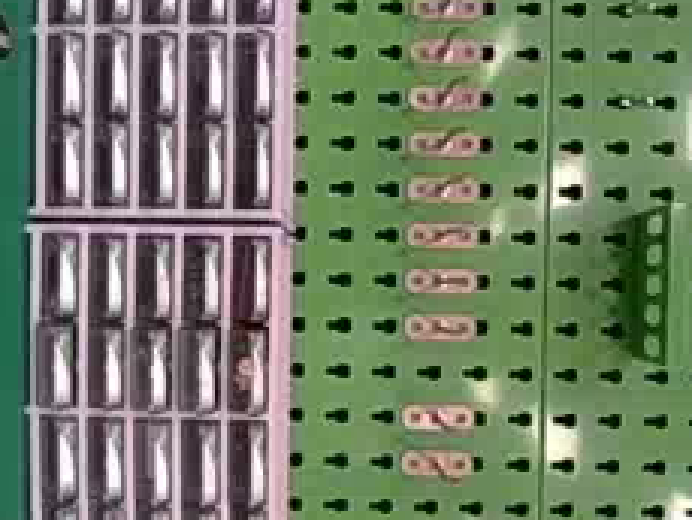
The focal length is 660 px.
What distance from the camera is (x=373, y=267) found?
72.1 cm

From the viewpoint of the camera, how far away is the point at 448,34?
733 millimetres

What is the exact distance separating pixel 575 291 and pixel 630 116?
0.657 ft

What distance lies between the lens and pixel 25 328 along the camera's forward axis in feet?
1.829

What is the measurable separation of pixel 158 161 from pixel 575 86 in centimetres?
45.5

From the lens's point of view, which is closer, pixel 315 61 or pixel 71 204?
pixel 71 204

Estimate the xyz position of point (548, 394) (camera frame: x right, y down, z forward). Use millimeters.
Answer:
(221, 148, 716)

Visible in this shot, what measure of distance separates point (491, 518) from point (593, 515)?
113mm

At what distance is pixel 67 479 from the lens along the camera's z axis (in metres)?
0.554

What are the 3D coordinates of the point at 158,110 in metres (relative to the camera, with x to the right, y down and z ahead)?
(-0.165, -0.131, 0.574)

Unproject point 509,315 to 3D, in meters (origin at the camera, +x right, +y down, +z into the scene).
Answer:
(0.178, 0.062, 0.720)

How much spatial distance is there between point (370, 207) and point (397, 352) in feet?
0.532

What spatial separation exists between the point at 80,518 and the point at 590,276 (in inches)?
22.40

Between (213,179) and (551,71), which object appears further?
(551,71)

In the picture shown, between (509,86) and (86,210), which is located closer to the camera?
(86,210)

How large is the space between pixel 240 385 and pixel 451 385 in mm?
262

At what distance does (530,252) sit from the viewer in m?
0.723

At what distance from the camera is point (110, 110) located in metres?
0.573

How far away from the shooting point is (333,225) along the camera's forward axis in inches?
28.47

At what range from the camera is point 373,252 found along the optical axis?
0.722 metres

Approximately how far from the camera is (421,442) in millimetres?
713
